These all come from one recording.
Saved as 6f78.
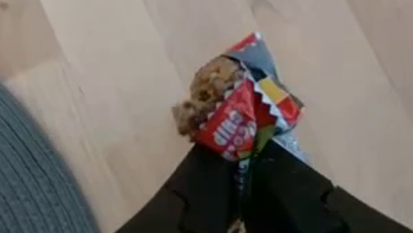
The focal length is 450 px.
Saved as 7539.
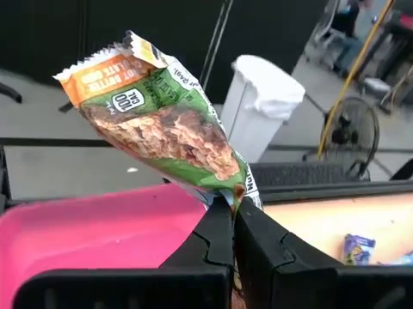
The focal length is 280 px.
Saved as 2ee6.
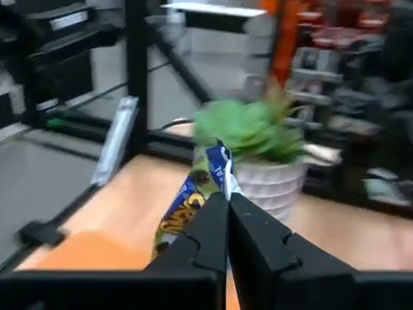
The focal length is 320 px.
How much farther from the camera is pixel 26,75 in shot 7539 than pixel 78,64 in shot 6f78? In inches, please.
69.7 inches
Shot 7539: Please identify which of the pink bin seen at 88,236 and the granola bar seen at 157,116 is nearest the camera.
the granola bar
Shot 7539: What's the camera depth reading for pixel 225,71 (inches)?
83.3 inches
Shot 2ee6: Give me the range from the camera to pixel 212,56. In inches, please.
153.1 inches
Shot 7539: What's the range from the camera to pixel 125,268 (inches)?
1.4 inches
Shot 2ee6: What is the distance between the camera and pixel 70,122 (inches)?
26.4 inches
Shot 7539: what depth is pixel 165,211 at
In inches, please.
12.3 inches
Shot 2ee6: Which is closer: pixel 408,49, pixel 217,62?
pixel 408,49
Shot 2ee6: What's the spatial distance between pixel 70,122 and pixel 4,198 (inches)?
56.9 inches
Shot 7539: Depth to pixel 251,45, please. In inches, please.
79.5 inches
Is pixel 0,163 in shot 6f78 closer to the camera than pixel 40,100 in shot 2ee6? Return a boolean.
true
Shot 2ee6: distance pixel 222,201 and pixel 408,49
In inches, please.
12.4 inches
